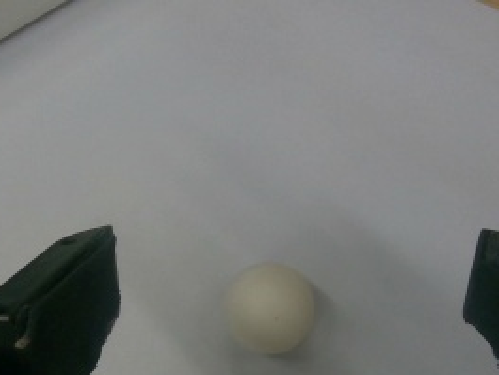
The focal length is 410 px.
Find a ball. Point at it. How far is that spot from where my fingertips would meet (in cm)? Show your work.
Where the fingertips would meet: pixel (282, 249), depth ~ 11.2 cm
Ball: pixel (272, 308), depth ~ 16.7 cm
Forward = object depth - fingertip depth = 16.7 - 11.2 = 5.5 cm
Right of the fingertips ~ 0.0 cm
Down from the fingertips ~ 2.7 cm
Distance = sqrt(forward**2 + right**2 + down**2) = sqrt(5.5**2 + 0.0**2 + 2.7**2) = 6.1 cm
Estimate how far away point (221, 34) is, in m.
0.30
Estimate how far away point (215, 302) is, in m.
0.21
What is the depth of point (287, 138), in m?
0.25
